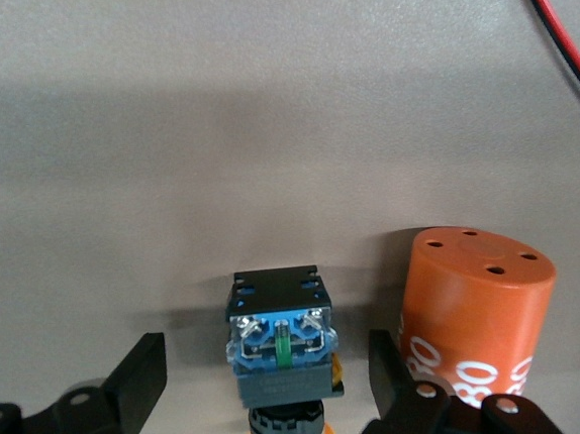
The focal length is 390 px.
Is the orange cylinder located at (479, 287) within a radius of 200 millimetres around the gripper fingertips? yep
